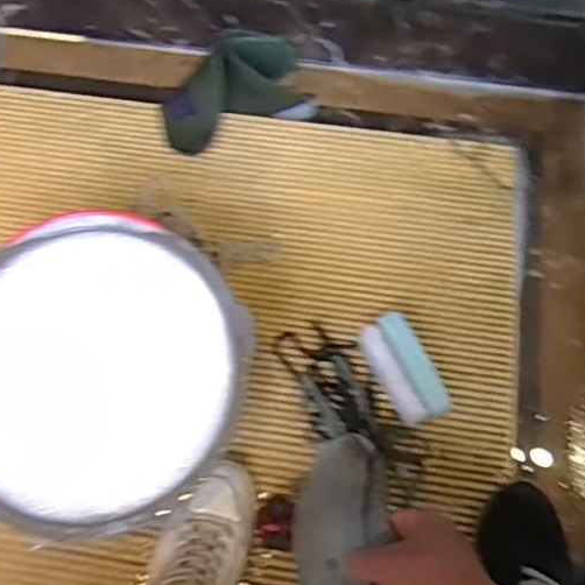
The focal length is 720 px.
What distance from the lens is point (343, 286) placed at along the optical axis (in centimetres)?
86.1

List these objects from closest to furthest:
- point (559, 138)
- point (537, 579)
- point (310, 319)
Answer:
point (537, 579), point (310, 319), point (559, 138)

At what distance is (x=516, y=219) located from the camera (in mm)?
888

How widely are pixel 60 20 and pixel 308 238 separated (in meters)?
0.470

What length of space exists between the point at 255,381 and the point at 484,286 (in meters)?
0.294

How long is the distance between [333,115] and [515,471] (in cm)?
48.4

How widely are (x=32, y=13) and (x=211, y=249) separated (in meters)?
0.437

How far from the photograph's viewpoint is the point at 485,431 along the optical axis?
0.802 m

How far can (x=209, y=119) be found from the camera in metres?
0.903

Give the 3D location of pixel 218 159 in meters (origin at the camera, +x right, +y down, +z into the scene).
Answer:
(-0.094, -0.169, 0.901)

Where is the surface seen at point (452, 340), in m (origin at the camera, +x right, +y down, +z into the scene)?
(0.184, 0.055, 0.845)

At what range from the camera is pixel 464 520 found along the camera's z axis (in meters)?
0.779

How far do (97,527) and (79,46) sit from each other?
0.676 meters

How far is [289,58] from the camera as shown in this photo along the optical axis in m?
0.933

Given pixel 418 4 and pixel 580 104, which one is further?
pixel 580 104

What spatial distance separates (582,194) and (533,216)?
0.074 m

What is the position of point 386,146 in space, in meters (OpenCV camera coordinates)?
(0.120, -0.188, 0.924)

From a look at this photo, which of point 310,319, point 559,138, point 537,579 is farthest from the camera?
point 559,138

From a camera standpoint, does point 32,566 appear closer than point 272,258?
Yes

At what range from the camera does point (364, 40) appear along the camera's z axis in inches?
35.65

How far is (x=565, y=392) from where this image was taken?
0.837m

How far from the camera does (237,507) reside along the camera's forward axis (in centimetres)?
73.0

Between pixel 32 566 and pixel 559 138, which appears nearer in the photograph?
pixel 32 566
